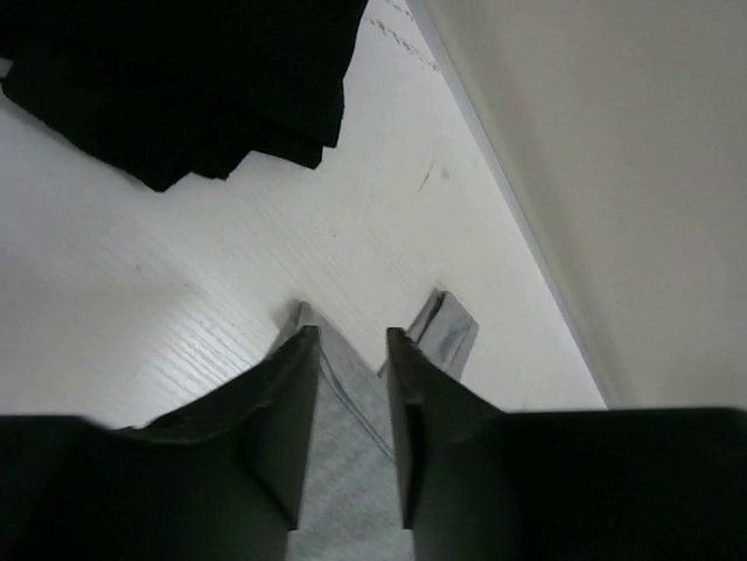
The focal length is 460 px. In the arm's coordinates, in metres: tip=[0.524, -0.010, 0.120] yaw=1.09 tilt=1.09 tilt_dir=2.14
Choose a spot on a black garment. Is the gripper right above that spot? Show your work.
Black garment: pixel (175, 82)
Going straight down, the gripper lands at: (217, 321)
Offset right in the picture ≈ -0.031 m
Offset up in the picture ≈ 0.097 m
Picture right, in the arm's axes = (cos(yaw), sin(yaw)) = (cos(1.09), sin(1.09)) = (0.462, 0.887)
Picture up, in the arm's axes = (-sin(yaw), cos(yaw)) = (-0.887, 0.462)
Move = offset right * picture right + offset up * picture up = -0.031 * (0.462, 0.887) + 0.097 * (-0.887, 0.462) = (-0.100, 0.017) m
New position = tip + move = (0.524, -0.010) + (-0.100, 0.017) = (0.424, 0.007) m
Distance to move = sqrt((-0.100)^2 + 0.017^2) = 0.101 m
Lined up (within 0.02 m)? 0.101 >= 0.02, so no
